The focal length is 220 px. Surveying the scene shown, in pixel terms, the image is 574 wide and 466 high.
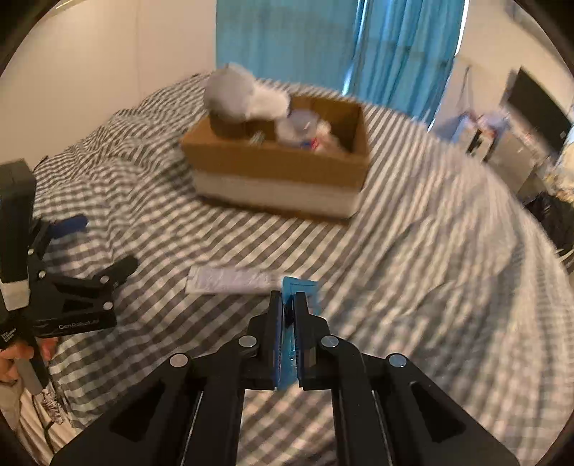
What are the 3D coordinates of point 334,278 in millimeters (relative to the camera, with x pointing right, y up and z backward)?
(53, -42, -241)

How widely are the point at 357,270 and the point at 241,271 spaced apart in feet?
0.413

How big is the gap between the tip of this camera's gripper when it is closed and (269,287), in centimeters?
9.1

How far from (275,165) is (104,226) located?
10.08 inches

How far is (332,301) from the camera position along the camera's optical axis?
0.221 metres

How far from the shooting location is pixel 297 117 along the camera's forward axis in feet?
0.938

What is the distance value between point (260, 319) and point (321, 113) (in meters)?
0.351

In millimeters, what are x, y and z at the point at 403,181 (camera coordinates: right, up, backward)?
(204, 104, -342)

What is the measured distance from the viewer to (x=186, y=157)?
233 mm

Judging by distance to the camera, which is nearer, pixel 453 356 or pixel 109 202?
pixel 453 356

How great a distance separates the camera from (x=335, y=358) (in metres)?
0.070

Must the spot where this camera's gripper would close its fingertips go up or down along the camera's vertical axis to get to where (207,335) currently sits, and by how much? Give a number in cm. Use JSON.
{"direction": "down", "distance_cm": 5.5}

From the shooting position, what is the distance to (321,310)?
0.708 feet

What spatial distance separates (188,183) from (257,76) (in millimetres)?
1038

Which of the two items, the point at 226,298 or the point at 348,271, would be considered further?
the point at 348,271

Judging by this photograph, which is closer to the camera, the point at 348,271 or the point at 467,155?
the point at 348,271

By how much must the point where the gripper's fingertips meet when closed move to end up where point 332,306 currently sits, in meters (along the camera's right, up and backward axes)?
(0.045, -0.031, -0.089)

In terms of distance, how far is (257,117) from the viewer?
283 millimetres

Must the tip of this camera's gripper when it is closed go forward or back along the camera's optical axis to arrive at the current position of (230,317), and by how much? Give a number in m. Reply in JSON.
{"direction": "forward", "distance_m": 0.075}

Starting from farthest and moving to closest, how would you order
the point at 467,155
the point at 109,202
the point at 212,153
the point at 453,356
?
the point at 467,155 → the point at 109,202 → the point at 212,153 → the point at 453,356

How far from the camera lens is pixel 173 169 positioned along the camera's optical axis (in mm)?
311

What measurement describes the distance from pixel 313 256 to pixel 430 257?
0.154 metres

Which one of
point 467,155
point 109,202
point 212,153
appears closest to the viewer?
point 212,153

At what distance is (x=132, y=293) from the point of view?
199mm

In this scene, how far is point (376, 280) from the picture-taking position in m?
0.226

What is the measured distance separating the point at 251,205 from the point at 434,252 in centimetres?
25.1

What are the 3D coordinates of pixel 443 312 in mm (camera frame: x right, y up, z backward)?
(169, -77, -186)
